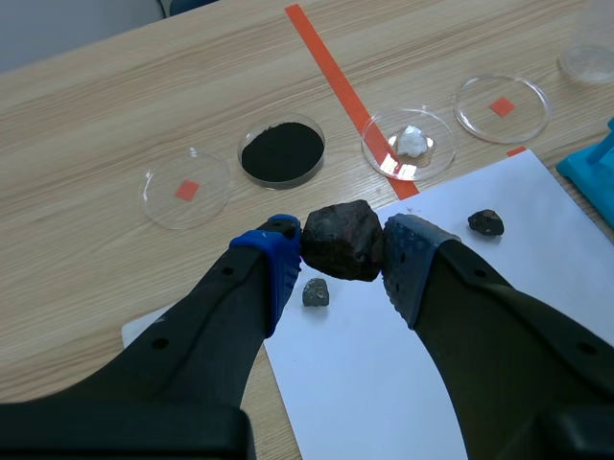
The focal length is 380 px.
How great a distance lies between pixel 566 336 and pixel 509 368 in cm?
1.4

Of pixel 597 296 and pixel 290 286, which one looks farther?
pixel 597 296

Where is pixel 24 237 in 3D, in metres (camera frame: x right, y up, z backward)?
(-0.281, 0.000, -0.367)

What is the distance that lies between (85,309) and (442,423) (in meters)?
0.304

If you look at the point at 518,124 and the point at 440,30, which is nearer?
the point at 518,124

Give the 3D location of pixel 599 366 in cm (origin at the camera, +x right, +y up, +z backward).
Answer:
(5.2, -2.3, -6.7)

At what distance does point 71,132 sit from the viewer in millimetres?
425

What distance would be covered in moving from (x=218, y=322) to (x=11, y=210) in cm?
41.4

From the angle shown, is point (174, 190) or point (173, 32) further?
point (173, 32)

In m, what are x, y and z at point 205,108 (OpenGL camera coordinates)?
(-0.117, 0.144, -0.422)

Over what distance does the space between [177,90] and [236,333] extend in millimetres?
416

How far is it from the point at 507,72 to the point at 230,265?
42.3 centimetres

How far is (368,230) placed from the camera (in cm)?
13.3

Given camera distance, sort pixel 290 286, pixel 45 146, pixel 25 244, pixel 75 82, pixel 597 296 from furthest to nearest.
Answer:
1. pixel 75 82
2. pixel 45 146
3. pixel 25 244
4. pixel 597 296
5. pixel 290 286

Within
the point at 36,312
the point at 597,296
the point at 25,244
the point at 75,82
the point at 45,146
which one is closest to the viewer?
the point at 597,296

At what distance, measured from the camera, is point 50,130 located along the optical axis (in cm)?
43.0

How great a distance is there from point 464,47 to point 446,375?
43.0 cm

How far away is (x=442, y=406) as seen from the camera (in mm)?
267

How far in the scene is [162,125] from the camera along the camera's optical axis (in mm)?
417

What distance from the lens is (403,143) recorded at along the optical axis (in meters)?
0.359

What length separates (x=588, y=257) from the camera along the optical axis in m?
0.305

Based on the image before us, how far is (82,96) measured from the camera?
45.0 centimetres

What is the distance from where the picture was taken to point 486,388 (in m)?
0.091
